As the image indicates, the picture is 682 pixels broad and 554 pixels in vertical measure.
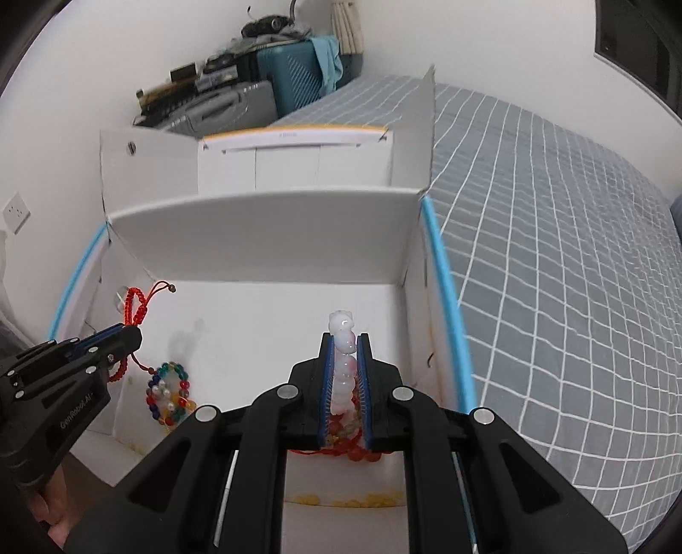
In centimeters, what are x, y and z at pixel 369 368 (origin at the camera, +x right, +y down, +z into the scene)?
(0.8, 3.2, 8.9)

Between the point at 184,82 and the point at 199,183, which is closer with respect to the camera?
the point at 199,183

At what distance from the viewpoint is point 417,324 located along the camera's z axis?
20.5 centimetres

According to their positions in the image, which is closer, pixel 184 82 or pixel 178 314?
pixel 178 314

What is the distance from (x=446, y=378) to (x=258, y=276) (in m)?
0.22

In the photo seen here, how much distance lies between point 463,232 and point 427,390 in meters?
0.25

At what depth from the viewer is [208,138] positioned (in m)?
0.37

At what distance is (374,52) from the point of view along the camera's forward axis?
0.82 metres

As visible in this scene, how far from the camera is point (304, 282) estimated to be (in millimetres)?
282

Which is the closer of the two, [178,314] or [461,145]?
[178,314]

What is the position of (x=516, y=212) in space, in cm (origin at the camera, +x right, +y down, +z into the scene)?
(29.0, -11.2, 37.4)

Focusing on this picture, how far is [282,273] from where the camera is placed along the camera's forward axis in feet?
0.89

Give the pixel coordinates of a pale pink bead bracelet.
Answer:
[343, 366]

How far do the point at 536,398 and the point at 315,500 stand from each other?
22.1 centimetres

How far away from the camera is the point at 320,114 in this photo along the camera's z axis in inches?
26.53

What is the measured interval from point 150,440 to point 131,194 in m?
0.28

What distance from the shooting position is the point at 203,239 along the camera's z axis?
0.751ft

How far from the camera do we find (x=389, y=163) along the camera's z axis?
38.7 cm
